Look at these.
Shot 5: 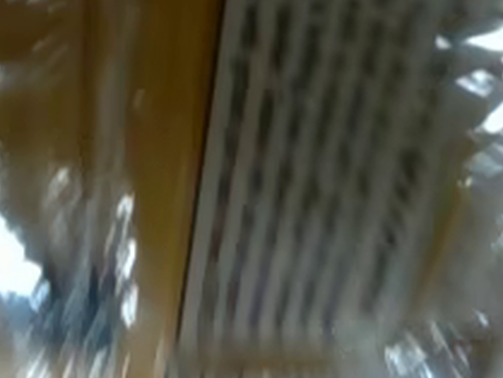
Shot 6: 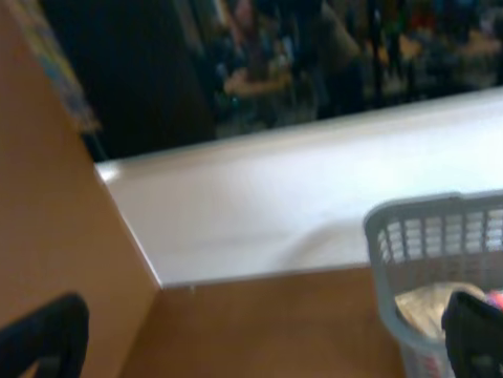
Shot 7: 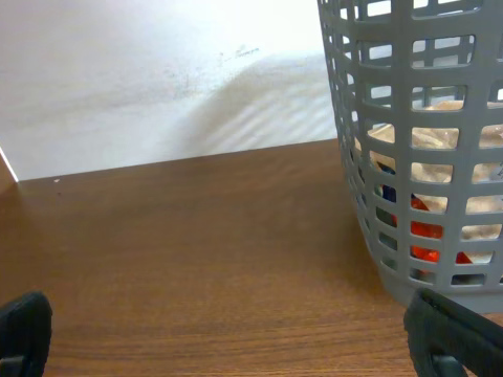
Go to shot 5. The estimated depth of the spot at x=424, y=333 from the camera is 12 centimetres.
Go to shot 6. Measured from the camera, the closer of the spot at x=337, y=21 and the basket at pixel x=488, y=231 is the basket at pixel x=488, y=231.
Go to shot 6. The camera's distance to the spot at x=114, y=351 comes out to 80 centimetres.
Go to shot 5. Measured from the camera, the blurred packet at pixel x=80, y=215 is 9 centimetres away.
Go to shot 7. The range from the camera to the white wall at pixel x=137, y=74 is 57 centimetres.
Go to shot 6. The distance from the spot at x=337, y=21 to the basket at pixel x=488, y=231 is 50 centimetres.
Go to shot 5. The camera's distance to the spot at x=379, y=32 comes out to 9 centimetres.
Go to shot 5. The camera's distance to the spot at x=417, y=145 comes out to 10 centimetres.
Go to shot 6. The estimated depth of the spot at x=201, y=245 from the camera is 92 centimetres.
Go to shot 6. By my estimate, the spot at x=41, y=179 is 69 centimetres from the camera.
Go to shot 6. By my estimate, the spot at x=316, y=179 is 77 centimetres from the camera.
